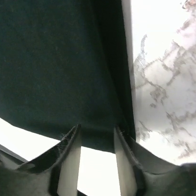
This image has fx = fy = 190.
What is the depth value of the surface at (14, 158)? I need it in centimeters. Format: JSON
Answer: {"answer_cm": 39.4}
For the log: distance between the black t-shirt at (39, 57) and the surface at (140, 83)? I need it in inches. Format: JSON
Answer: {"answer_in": 3.3}
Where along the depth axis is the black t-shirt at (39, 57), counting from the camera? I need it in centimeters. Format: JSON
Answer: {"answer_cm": 15.2}
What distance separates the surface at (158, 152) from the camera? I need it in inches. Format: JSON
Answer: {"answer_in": 5.5}
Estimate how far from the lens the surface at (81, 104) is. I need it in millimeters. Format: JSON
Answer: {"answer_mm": 152}
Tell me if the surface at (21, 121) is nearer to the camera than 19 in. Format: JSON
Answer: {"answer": true}
